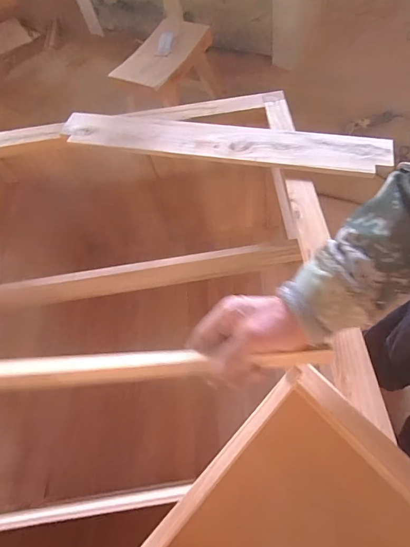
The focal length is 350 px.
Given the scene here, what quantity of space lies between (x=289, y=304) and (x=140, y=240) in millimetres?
1094

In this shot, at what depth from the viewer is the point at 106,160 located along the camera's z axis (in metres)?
1.104

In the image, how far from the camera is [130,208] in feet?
4.246

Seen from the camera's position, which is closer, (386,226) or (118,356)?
(386,226)

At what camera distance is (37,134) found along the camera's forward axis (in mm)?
917

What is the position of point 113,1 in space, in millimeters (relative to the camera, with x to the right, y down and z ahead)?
(-518, -1547, 1796)

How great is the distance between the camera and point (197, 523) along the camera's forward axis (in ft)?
1.667

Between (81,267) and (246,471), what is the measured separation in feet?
3.359

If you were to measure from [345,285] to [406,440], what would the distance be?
31.87 inches

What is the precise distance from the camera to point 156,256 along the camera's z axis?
145.2 cm

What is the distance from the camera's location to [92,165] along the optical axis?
1.116 m

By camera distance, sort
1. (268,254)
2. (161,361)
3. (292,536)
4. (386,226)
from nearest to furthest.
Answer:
(386,226) → (161,361) → (292,536) → (268,254)

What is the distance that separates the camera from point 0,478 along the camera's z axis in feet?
3.508

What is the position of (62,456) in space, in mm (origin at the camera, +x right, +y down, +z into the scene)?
(-384, 482, 1169)

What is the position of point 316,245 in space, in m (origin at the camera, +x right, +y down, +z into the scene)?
(0.215, -0.061, 0.657)

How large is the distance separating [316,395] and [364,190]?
49.4 centimetres

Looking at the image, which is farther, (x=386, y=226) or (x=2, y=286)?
(x=2, y=286)

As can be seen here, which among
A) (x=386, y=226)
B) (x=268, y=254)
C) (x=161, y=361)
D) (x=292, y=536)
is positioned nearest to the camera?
(x=386, y=226)

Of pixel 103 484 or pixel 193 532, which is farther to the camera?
pixel 103 484

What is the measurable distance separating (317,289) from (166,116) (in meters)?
0.702

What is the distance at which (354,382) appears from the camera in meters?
0.579

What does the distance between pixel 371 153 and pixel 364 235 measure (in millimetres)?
482

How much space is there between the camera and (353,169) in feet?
2.366
